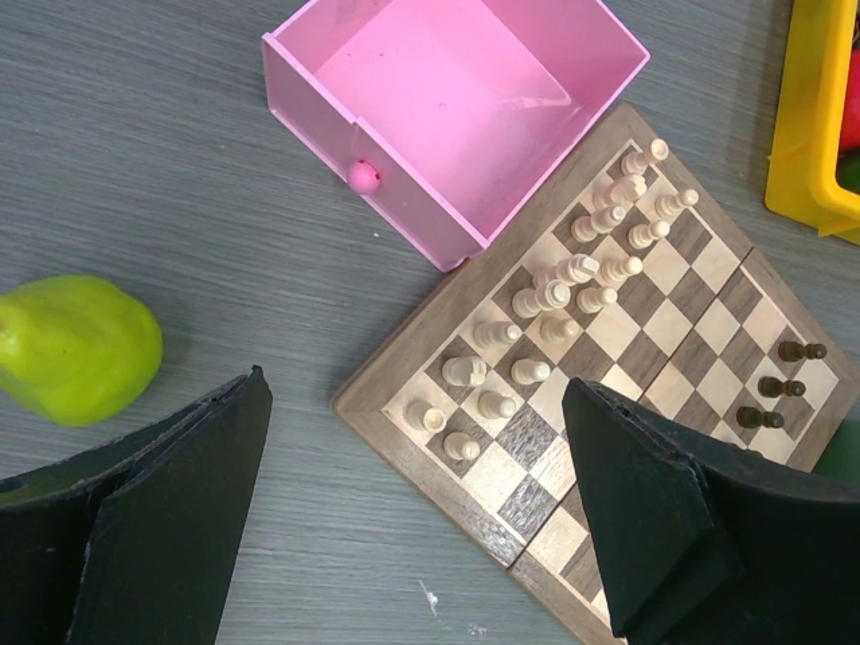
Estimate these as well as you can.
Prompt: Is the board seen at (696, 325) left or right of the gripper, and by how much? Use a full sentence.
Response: The lateral shift required before the jaws line up with the board is 18.7 cm right.

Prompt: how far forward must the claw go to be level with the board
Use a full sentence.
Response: The along-axis distance from the fingertips to the board works out to 14.6 cm.

